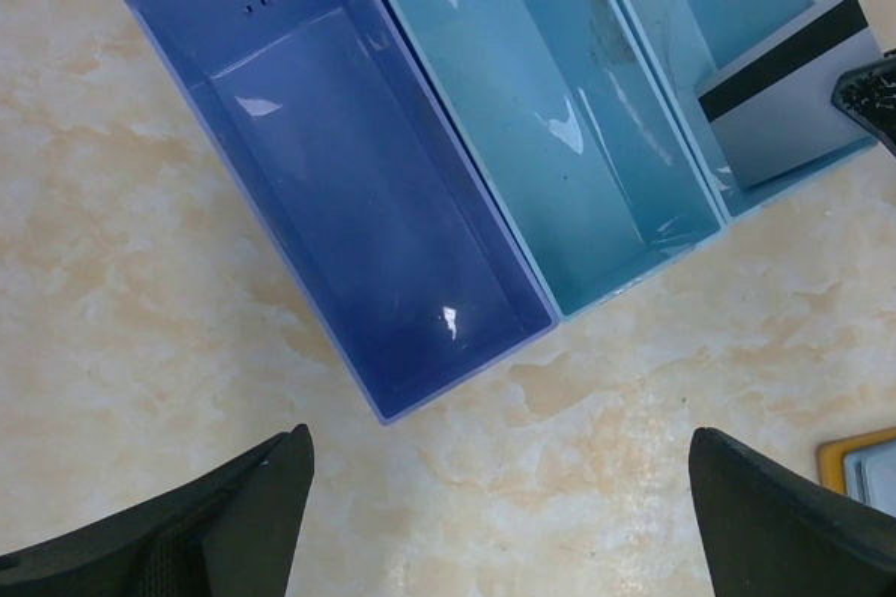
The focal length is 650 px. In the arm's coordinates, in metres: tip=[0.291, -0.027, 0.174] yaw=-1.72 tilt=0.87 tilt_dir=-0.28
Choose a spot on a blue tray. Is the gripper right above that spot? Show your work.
Blue tray: pixel (293, 68)
Going straight down, the gripper lands at: (445, 397)
Offset right in the image ~ -0.069 m
Offset up in the image ~ 0.146 m
Image right, in the arm's axes = (cos(yaw), sin(yaw)) = (cos(-1.72), sin(-1.72)) = (-0.149, -0.989)
Image up, in the arm's axes = (-sin(yaw), cos(yaw)) = (0.989, -0.149)
Move = offset right * image right + offset up * image up = -0.069 * (-0.149, -0.989) + 0.146 * (0.989, -0.149) = (0.155, 0.046) m
Target = tip + move = (0.291, -0.027) + (0.155, 0.046) = (0.446, 0.019) m
Length of the move = sqrt(0.155**2 + 0.046**2) = 0.162 m
Lined up (within 0.02 m)? 0.162 >= 0.02, so no
